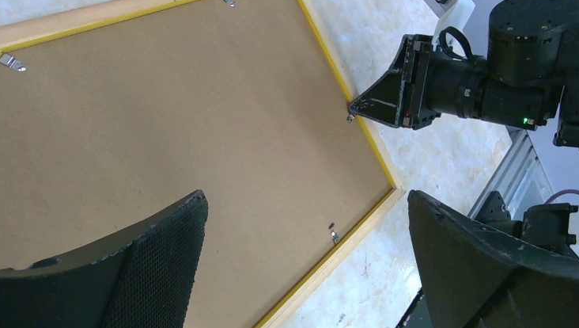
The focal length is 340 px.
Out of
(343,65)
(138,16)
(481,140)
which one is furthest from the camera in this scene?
(481,140)

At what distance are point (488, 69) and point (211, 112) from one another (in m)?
0.268

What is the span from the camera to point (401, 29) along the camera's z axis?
1.769ft

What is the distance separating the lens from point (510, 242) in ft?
0.283

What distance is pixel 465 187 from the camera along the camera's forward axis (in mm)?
578

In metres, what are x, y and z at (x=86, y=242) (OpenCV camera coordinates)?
(-0.161, 0.062, 0.280)

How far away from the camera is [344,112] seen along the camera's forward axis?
0.447m

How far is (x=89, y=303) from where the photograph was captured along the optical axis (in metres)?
0.071

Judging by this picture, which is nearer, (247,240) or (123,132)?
(123,132)

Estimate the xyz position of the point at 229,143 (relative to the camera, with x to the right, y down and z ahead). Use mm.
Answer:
(-61, -21, 354)

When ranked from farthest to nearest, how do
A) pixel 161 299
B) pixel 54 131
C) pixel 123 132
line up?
pixel 123 132, pixel 54 131, pixel 161 299

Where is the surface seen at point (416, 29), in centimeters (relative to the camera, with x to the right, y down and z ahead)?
(21.5, -22.7, 56.1)

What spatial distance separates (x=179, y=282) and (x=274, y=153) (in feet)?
0.880

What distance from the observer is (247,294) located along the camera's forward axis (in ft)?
1.130

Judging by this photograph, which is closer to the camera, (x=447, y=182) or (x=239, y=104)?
(x=239, y=104)

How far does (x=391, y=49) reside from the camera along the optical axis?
0.519 metres

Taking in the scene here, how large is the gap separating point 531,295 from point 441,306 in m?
0.049

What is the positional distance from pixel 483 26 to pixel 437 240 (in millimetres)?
719

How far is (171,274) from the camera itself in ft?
0.366

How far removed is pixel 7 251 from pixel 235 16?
0.294 meters

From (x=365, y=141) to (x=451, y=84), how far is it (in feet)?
0.483

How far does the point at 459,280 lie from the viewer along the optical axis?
3.77 inches

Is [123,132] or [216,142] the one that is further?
[216,142]
